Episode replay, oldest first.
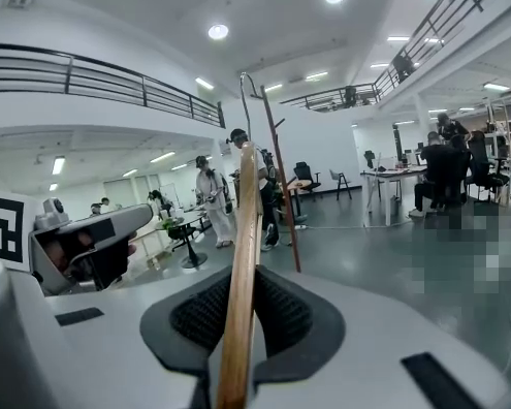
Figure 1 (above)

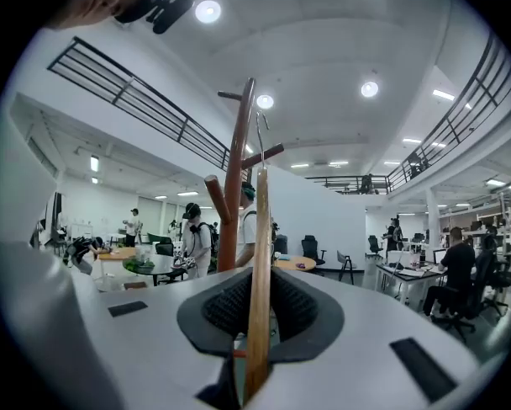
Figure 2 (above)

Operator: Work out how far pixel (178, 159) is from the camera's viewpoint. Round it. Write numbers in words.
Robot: Two hundred fifty-three centimetres.
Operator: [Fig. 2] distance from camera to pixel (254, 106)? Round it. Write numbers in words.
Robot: Four hundred thirteen centimetres.
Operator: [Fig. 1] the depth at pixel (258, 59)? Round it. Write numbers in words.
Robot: Five hundred eleven centimetres.
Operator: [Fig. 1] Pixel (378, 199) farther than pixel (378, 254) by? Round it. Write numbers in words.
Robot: One hundred seventy-one centimetres.
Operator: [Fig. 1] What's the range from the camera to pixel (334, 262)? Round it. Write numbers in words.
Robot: One hundred eighty-five centimetres.
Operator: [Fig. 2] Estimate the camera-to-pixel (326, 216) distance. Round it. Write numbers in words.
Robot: Three hundred ninety-three centimetres.
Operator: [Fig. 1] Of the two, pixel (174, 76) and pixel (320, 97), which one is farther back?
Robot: Pixel (320, 97).
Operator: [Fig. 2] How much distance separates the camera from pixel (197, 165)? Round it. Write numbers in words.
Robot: Three hundred centimetres.
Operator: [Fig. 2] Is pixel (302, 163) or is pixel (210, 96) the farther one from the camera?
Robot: Pixel (302, 163).
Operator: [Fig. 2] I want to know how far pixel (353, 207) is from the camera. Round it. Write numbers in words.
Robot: Three hundred seventy-one centimetres.
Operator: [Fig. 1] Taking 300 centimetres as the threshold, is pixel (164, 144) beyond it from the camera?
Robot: Yes.
